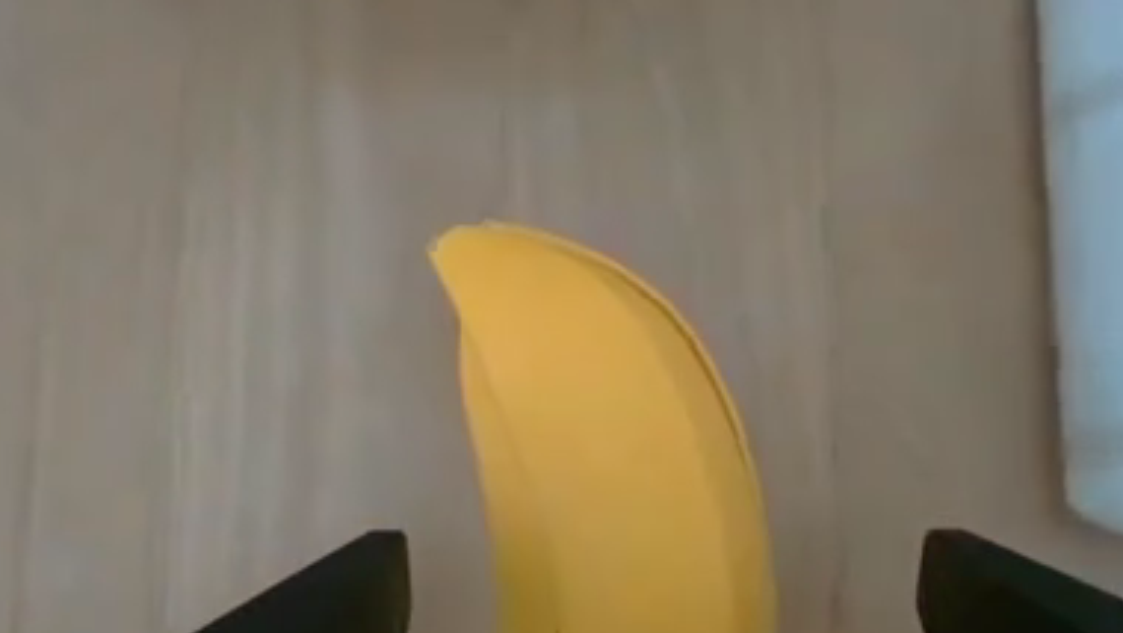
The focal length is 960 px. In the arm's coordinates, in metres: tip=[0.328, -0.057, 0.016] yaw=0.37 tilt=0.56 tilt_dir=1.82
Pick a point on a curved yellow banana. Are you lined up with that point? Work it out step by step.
Curved yellow banana: at (625, 584)
Spot straight below the gripper: (676, 581)
Offset right in the picture ≈ -0.006 m
Offset up in the picture ≈ -0.001 m
Picture right, in the arm's axes = (cos(yaw), sin(yaw)) = (cos(0.37), sin(0.37)) = (0.932, 0.362)
Picture up, in the arm's axes = (-sin(yaw), cos(yaw)) = (-0.362, 0.932)
Move = offset right · picture right + offset up · picture up = -0.006 · (0.932, 0.362) + (-0.001) · (-0.362, 0.932) = (-0.005, -0.003) m
Goal = tip + move = (0.328, -0.057) + (-0.005, -0.003) = (0.323, -0.060) m
Distance to move = √((-0.005)² + (-0.003)²) = 0.006 m
Lined up (within 0.02 m)? 0.006 < 0.02, so yes
